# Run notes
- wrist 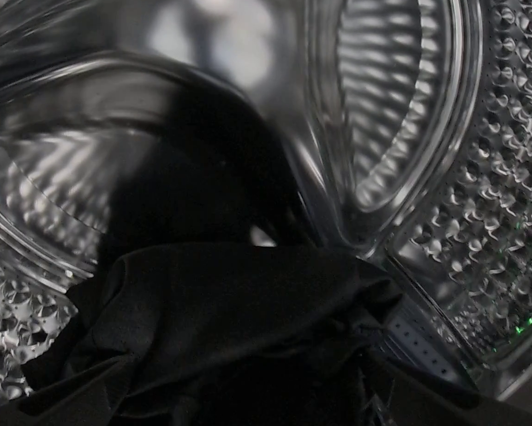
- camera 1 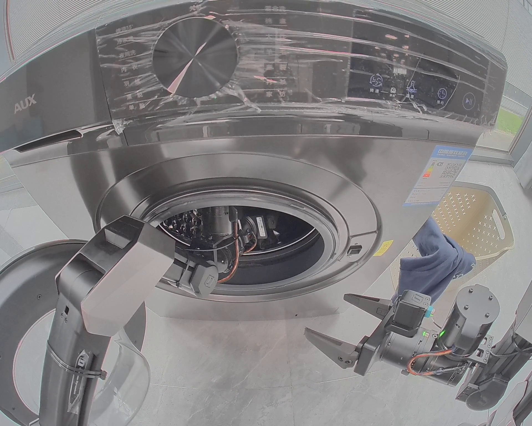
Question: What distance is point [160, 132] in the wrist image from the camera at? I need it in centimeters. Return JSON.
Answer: {"result_cm": 14.7}

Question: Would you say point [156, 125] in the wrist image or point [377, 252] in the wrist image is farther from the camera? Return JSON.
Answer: {"result": "point [377, 252] in the wrist image"}

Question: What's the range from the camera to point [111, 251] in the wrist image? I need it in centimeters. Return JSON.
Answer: {"result_cm": 19.1}

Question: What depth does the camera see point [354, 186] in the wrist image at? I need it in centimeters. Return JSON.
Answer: {"result_cm": 22.5}

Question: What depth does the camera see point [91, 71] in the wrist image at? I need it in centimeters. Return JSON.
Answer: {"result_cm": 10.8}

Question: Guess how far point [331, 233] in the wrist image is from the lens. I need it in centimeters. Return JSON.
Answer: {"result_cm": 23.2}

